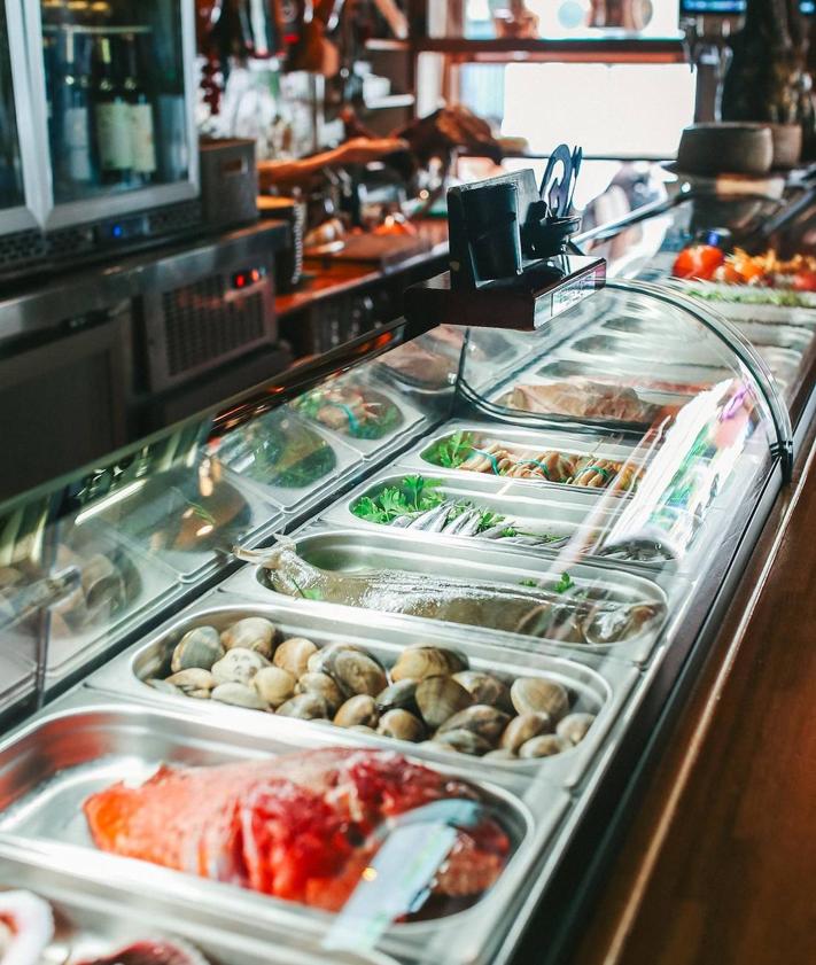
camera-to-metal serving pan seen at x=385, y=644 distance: 1042 millimeters
